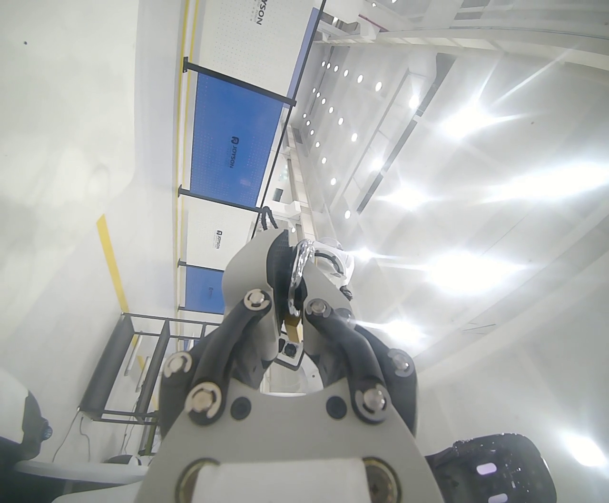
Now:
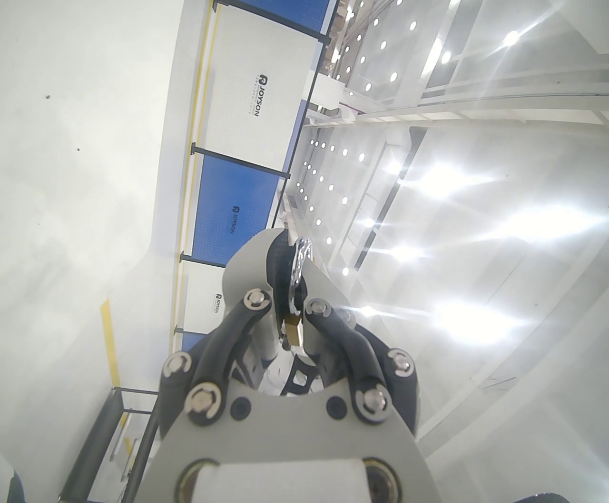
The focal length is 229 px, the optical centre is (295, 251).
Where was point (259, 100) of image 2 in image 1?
[263, 4]
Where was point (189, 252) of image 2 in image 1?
[187, 186]
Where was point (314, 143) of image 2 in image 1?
[325, 65]
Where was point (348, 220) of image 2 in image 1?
[355, 160]
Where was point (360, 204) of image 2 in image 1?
[370, 142]
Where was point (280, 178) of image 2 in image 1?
[285, 105]
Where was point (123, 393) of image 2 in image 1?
[133, 318]
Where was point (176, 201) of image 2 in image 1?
[170, 128]
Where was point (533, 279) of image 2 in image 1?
[534, 235]
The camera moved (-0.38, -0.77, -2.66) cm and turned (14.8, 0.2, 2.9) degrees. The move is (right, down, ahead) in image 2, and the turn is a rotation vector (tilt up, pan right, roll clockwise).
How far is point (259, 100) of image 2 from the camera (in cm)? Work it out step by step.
Match in image 1: (263, 4)
Lens distortion: too large to triangulate
Depth ≈ 243.9 cm
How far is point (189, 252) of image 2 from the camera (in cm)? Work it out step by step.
Match in image 1: (187, 186)
Lens distortion: small
Without the rotation = (187, 186) rotated by (-14.8, -0.2, -2.9) degrees = (188, 252)
Parallax in x = 188 - 189 = -1 px, too small to triangulate
Depth ≈ 324.8 cm
